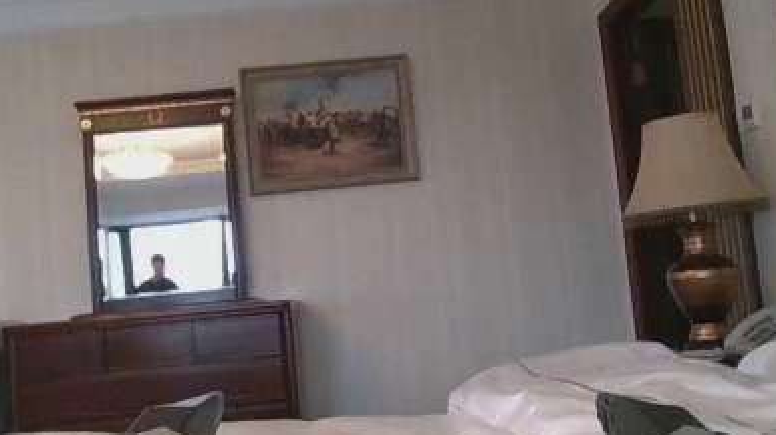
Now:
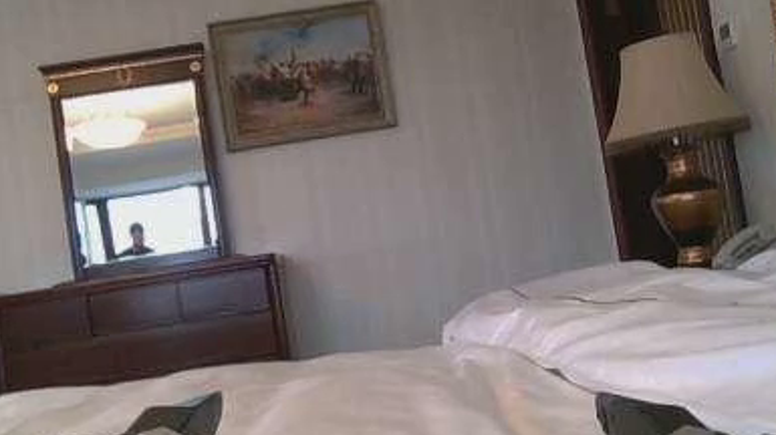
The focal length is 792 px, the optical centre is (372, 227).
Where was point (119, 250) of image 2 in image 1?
[139, 282]
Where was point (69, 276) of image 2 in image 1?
[87, 309]
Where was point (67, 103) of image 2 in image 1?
[98, 137]
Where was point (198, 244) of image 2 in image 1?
[217, 283]
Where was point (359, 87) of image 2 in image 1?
[384, 139]
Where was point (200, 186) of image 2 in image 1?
[223, 220]
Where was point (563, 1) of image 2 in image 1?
[590, 65]
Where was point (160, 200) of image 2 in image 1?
[183, 231]
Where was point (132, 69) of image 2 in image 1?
[163, 110]
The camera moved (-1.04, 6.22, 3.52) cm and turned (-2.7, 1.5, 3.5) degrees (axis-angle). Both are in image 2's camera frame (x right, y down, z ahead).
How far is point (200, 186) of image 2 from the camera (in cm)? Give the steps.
Match in image 1: (223, 220)
Lens distortion: small
Without the rotation = (223, 220) rotated by (2.7, -1.5, -3.5) degrees = (200, 192)
Shift in y = 192 − 186 = 6 px, too small to triangulate
Depth by eye ≈ 358.5 cm
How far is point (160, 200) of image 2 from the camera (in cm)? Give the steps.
Match in image 1: (183, 231)
Lens distortion: small
Without the rotation = (183, 231) rotated by (2.7, -1.5, -3.5) degrees = (160, 206)
Shift in y = 206 − 200 = 6 px, too small to triangulate
Depth by eye ≈ 357.3 cm
